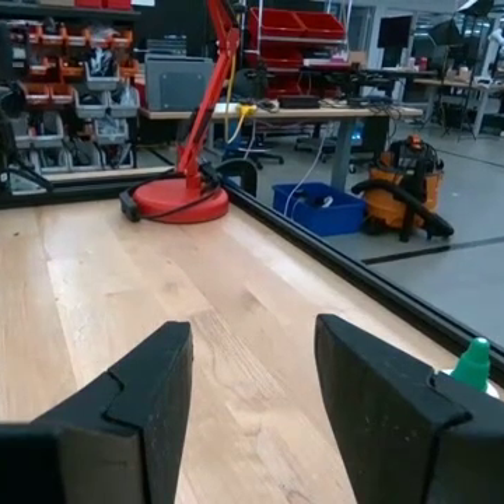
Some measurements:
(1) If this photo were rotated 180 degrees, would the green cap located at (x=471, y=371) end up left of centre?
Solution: yes
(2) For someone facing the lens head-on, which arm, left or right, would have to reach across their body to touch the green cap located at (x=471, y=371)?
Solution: right
